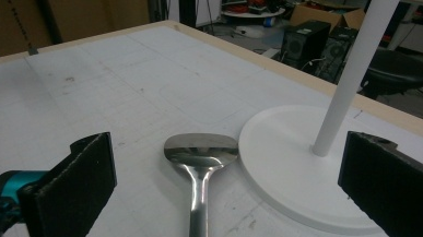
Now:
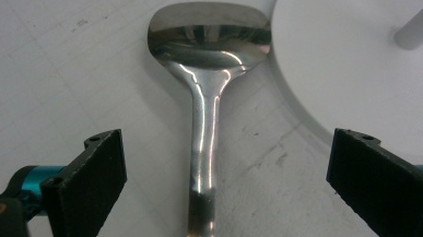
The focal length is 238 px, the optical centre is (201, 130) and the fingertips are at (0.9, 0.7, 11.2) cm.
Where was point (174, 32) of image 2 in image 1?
[179, 148]
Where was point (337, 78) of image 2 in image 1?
[282, 172]
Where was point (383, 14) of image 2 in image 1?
[303, 138]
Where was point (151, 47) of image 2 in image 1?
[165, 155]
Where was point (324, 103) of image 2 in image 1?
[275, 186]
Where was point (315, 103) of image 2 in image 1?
[270, 186]
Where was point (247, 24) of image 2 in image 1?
[224, 144]
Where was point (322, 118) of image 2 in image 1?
[276, 196]
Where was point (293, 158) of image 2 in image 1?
[260, 223]
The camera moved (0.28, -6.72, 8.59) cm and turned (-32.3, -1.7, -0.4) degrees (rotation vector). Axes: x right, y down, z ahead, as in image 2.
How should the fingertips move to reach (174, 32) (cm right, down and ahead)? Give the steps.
In image 1: (179, 148)
Lens distortion: small
Without the rotation = (179, 148) rotated by (32.3, 1.7, 0.4) degrees = (184, 4)
Shift in y = 4 - 32 = -28 px
Pixels from centre = 4 - 130 = -126 px
Depth = (focal length * move down - pixels from centre * move ahead) / shift = (238 * (-6.72) - (-126) * 8.59) / (-28) = (-1599.36 - (-1082.34)) / (-28) = -517.02 / (-28) = 18.5 cm
Right of the camera = (x - centre x) * depth / focal length = (174 - 201) * 18.5 / 238 = -2.1 cm
Down from the camera = (y - centre y) * depth / focal length = (32 - 130) * 18.5 / 238 = -7.6 cm
Offset = (right, down, depth) - fingertips = (-2.1, -7.6, 18.5) - (0.9, 0.7, 11.2) = (-3.0, -8.3, 7.3) cm
Would the fingertips close on that exact spot? no
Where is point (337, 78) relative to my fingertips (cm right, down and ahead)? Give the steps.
In image 1: (282, 172)
Lens distortion: small
Without the rotation = (282, 172) rotated by (32.3, 1.7, 0.4) degrees = (296, 33)
Shift in y = 33 - 78 = -45 px
Pixels from centre = 33 - 130 = -97 px
Depth = (focal length * move down - pixels from centre * move ahead) / shift = (238 * (-6.72) - (-97) * 8.59) / (-45) = (-1599.36 - (-833.23)) / (-45) = -766.13 / (-45) = 17.0 cm
Right of the camera = (x - centre x) * depth / focal length = (337 - 201) * 17.0 / 238 = 9.7 cm
Down from the camera = (y - centre y) * depth / focal length = (78 - 130) * 17.0 / 238 = -3.7 cm
Offset = (right, down, depth) - fingertips = (9.7, -3.7, 17.0) - (0.9, 0.7, 11.2) = (8.8, -4.4, 5.8) cm
Would the fingertips close on that exact spot? no
